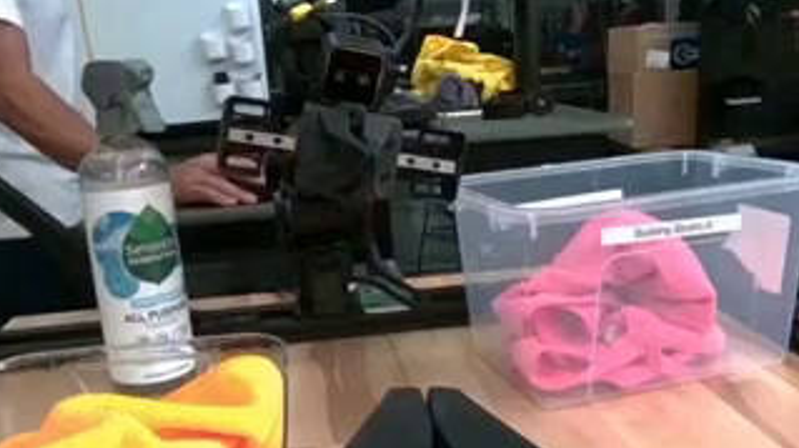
From the camera, how far is the pink towel located at (609,319)? Use m. Answer: 0.549 m
Looking at the picture, what's the actual width of the pink towel located at (609,319)? Use m. Answer: 0.142 m
